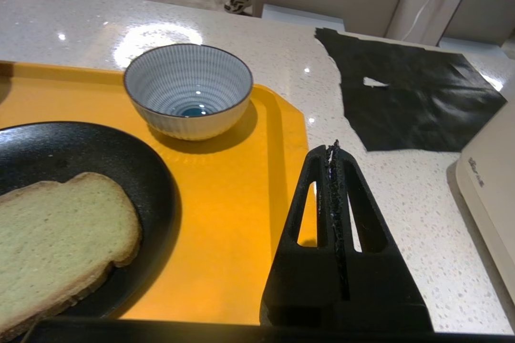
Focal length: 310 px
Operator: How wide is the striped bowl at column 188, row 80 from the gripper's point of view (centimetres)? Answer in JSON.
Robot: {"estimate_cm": 11.4}
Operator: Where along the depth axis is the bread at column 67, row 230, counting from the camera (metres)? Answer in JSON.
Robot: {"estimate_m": 0.217}
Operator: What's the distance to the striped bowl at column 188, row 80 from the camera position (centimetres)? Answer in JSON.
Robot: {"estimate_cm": 32.7}
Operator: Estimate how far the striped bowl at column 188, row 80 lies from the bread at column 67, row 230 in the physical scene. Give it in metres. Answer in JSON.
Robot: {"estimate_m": 0.184}
